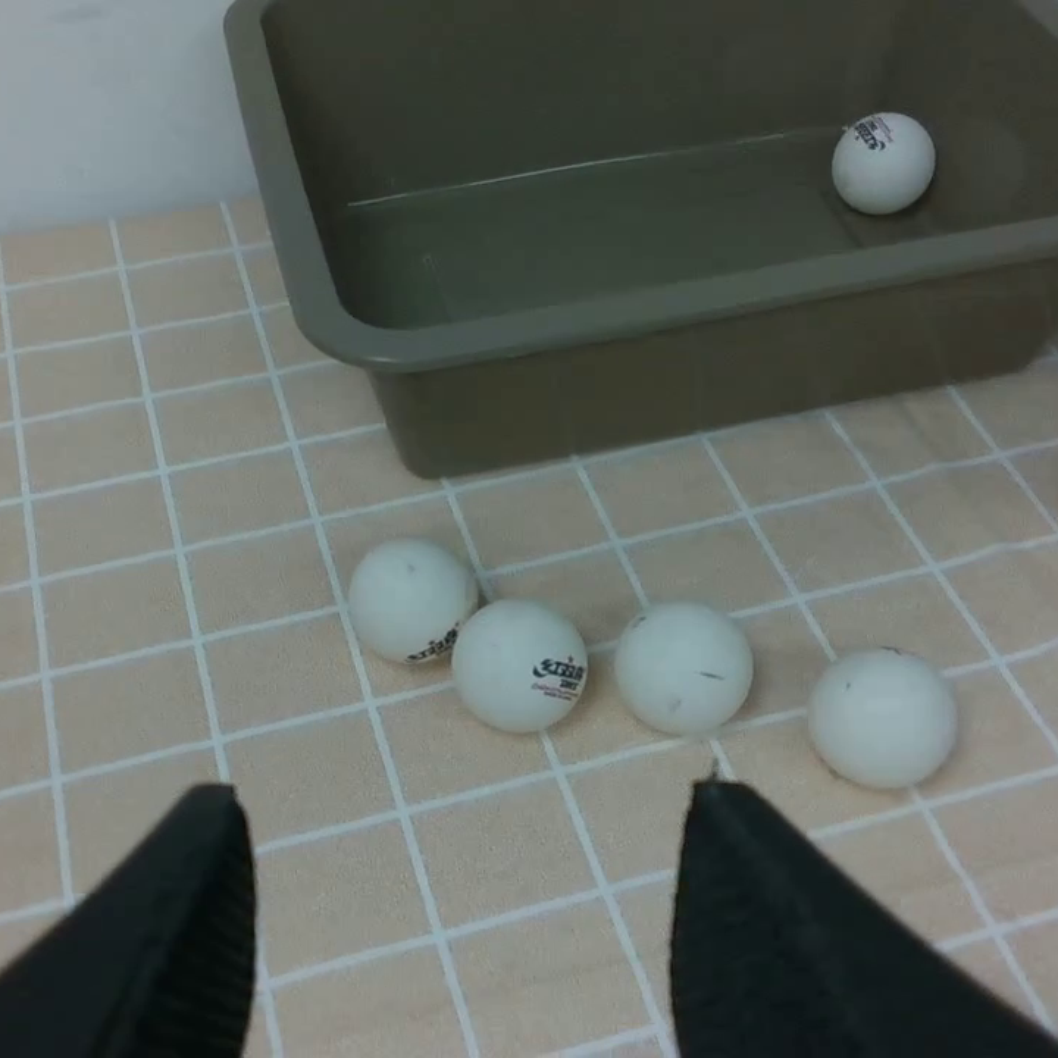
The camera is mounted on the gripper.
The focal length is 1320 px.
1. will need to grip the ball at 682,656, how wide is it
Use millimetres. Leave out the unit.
39
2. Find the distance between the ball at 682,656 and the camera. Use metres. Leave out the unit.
0.374
